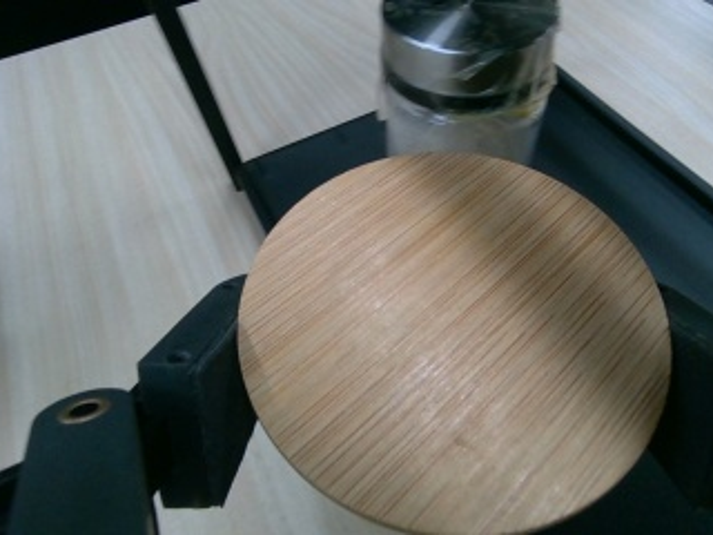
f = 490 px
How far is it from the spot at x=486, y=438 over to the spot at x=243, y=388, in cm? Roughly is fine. Around 4 cm.
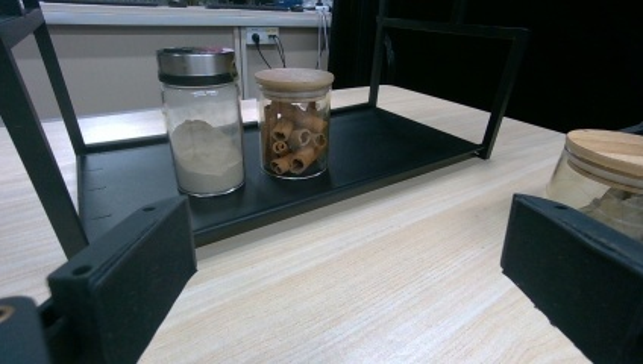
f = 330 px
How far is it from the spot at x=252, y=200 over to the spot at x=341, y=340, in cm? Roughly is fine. Around 15 cm.
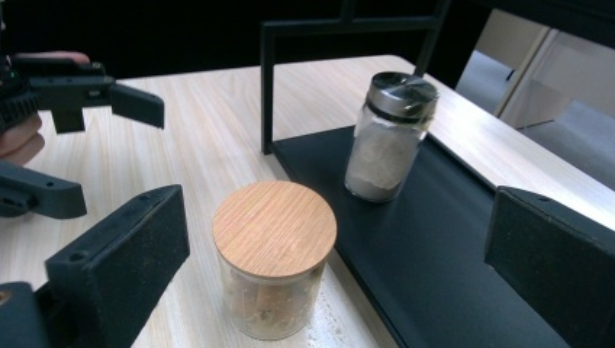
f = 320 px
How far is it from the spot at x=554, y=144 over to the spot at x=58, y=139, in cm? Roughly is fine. Around 227 cm.
